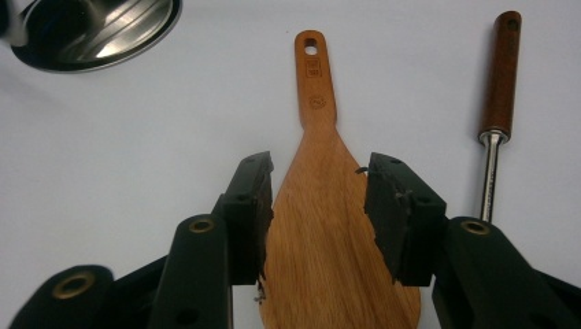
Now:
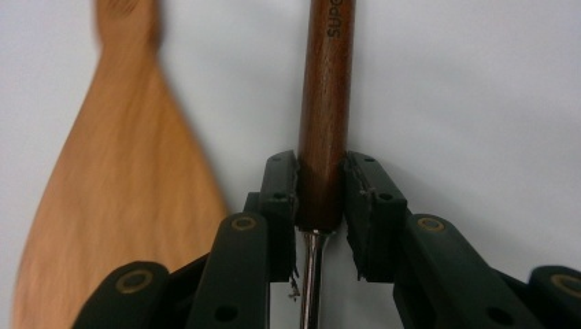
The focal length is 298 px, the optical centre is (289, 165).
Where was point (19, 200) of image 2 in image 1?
hidden
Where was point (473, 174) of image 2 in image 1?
[560, 210]
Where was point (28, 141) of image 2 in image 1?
hidden
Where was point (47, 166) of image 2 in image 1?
hidden
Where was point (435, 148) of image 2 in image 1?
[526, 192]
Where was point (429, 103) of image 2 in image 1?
[514, 163]
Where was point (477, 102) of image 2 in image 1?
[548, 163]
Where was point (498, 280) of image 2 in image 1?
on the gripper
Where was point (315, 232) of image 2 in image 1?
hidden
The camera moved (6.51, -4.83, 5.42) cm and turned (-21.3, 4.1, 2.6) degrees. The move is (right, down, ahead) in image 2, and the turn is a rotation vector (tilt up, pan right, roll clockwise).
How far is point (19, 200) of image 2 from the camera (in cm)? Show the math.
In image 1: hidden, so can't triangulate
Depth ≈ 11.3 cm
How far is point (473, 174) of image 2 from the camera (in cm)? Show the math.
In image 1: (560, 210)
Lens distortion: small
Without the rotation = (560, 210) rotated by (21.3, -4.1, -2.6) degrees = (528, 87)
Disparity in y = 87 − 174 = -87 px
Pixels from centre = 87 − 165 = -78 px
Depth = (focal length × move down − pixels from centre × move ahead) ÷ disparity = (298 × (-4.83) − (-78) × 5.42) ÷ (-87) = (-1439.34 − (-422.76)) ÷ (-87) = -1016.58 ÷ (-87) = 11.7 cm
